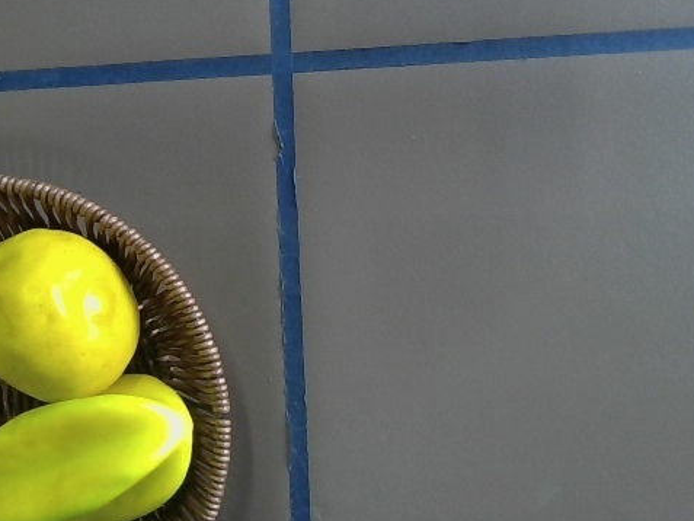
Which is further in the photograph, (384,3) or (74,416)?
(384,3)

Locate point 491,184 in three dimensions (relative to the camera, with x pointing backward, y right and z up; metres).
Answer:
(-0.334, 0.071, 0.038)

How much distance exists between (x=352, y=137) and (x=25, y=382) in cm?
18.6

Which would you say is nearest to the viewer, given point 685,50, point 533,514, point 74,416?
point 74,416

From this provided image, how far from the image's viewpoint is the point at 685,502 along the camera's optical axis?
343 mm

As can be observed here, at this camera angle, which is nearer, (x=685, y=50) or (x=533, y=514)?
(x=685, y=50)

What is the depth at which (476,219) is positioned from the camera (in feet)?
1.101

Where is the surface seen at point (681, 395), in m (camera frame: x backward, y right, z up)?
(-0.338, 0.164, -0.066)

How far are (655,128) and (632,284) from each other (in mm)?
76

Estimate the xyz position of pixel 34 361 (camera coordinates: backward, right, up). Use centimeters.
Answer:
(-26.7, -12.6, -4.1)

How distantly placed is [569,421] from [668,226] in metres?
0.107

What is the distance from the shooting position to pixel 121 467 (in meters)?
0.285

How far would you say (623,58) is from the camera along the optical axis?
0.325 metres

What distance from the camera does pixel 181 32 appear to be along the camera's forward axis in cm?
33.4

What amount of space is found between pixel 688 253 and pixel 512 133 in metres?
0.103

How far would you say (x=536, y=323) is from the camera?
339 mm

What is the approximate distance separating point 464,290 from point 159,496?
0.173 meters

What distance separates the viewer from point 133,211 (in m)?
0.342

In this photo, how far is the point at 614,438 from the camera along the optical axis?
1.122ft

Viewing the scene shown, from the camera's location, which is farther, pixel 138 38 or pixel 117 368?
pixel 138 38

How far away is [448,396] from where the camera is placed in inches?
13.55

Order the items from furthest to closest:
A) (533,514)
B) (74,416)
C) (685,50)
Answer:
(533,514) → (685,50) → (74,416)

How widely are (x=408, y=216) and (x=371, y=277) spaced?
36 mm
